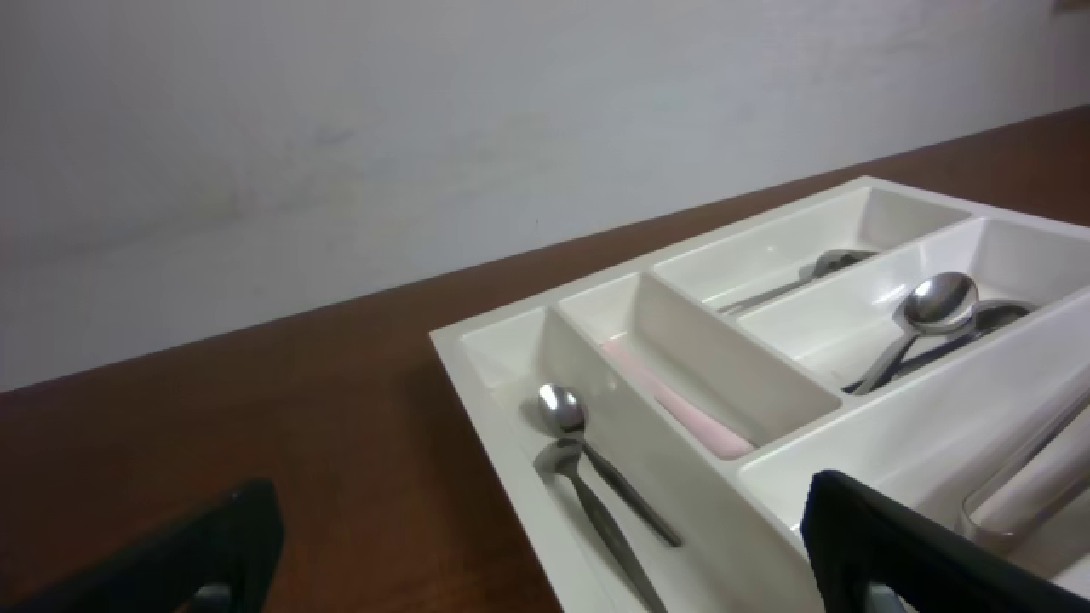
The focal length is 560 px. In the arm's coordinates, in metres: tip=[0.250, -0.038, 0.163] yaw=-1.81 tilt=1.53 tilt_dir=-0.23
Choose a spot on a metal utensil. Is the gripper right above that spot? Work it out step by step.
Metal utensil: pixel (557, 401)
Where the gripper would land: below the image
Gap right in the image ~ -0.020 m
Gap up in the image ~ 0.223 m
Image right, in the arm's axes = (cos(yaw), sin(yaw)) = (cos(-1.81), sin(-1.81)) = (-0.237, -0.972)
Image up, in the arm's axes = (-sin(yaw), cos(yaw)) = (0.972, -0.237)
Move = gap right * image right + gap up * image up = -0.020 * (-0.237, -0.972) + 0.223 * (0.972, -0.237) = (0.221, -0.033) m
Goal = tip + move = (0.250, -0.038) + (0.221, -0.033) = (0.471, -0.071) m
Distance to move = sqrt(0.221**2 + (-0.033)**2) = 0.223 m
Lined up (within 0.02 m)? 0.223 >= 0.02, so no
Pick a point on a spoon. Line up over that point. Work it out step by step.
Spoon: pixel (932, 314)
Where the gripper would land: below the image
Gap right in the image ~ 0.242 m
Gap up in the image ~ 0.264 m
Image right, in the arm's axes = (cos(yaw), sin(yaw)) = (cos(-1.81), sin(-1.81)) = (-0.237, -0.972)
Image up, in the arm's axes = (-sin(yaw), cos(yaw)) = (0.972, -0.237)
Move = gap right * image right + gap up * image up = 0.242 * (-0.237, -0.972) + 0.264 * (0.972, -0.237) = (0.199, -0.298) m
Goal = tip + move = (0.250, -0.038) + (0.199, -0.298) = (0.449, -0.336) m
Distance to move = sqrt(0.199**2 + (-0.298)**2) = 0.358 m
Lined up before the move (within 0.02 m)? 0.358 >= 0.02, so no
